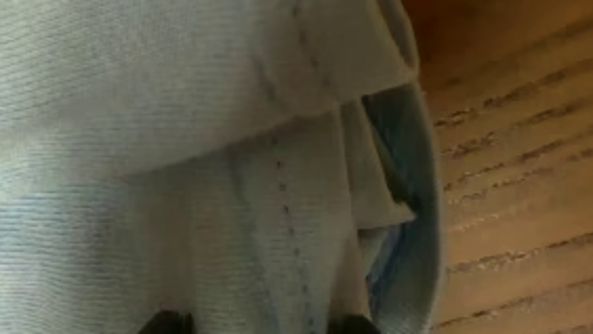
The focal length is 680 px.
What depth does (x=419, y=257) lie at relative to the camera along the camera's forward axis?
0.11 m

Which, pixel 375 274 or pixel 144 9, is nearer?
pixel 144 9

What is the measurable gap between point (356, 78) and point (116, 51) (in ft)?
0.10

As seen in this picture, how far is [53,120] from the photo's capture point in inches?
3.66

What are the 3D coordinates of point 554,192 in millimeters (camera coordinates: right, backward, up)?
(38, -104, -3)

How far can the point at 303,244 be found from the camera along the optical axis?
99 mm

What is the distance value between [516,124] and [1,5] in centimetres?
7.3

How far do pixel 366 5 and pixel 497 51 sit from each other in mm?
22

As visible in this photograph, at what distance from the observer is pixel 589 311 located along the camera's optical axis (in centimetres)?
11.4

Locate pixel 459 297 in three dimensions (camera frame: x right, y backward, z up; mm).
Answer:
(26, -114, -21)

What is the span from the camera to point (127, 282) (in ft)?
0.35

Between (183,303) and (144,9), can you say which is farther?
(183,303)

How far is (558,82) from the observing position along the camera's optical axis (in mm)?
96

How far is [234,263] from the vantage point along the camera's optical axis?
10.2 centimetres

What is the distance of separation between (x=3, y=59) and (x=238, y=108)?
0.03 metres

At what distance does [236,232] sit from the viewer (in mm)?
100

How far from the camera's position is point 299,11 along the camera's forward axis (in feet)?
0.28

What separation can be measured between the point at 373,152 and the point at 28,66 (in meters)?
0.05

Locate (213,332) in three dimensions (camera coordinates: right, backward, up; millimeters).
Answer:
(-13, -107, -25)

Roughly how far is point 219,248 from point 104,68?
32 mm
